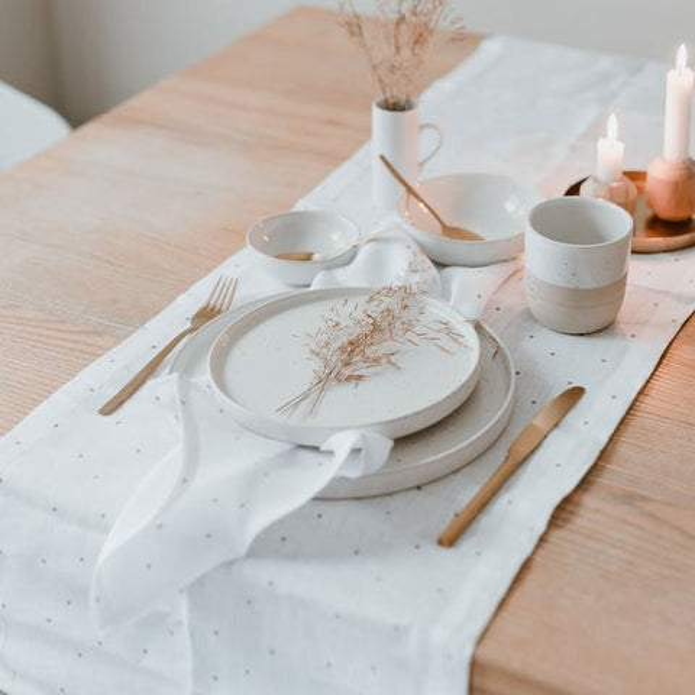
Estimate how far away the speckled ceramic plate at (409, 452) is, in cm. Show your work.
Edge pixels: (171, 370), (515, 398)
Real size ≈ 28.3 cm
Size in pixels = √((515 − 171)² + (398 − 370)²) = 345 px
Focal length ≈ 1210 px
Distance from the camera = focal length × real size ÷ size in pixels = 1210 × 28.3 ÷ 345 = 99.3 cm
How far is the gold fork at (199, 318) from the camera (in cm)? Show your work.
Edge pixels: (236, 278), (109, 415)
Real size ≈ 18.1 cm
Size in pixels = √((236 − 109)² + (415 − 278)²) = 187 px
Distance from the camera = focal length × real size ÷ size in pixels = 1210 × 18.1 ÷ 187 = 117.1 cm
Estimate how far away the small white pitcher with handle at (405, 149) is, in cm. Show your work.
Edge pixels: (394, 109), (391, 212)
Real size ≈ 12.1 cm
Size in pixels = √((394 − 391)² + (212 − 109)²) = 103 px
Distance from the camera = focal length × real size ÷ size in pixels = 1210 × 12.1 ÷ 103 = 142.1 cm
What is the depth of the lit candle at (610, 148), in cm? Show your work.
Edge pixels: (612, 113), (608, 183)
Real size ≈ 7.6 cm
Size in pixels = √((612 − 608)² + (183 − 113)²) = 70 px
Distance from the camera = focal length × real size ÷ size in pixels = 1210 × 7.6 ÷ 70 = 131.4 cm
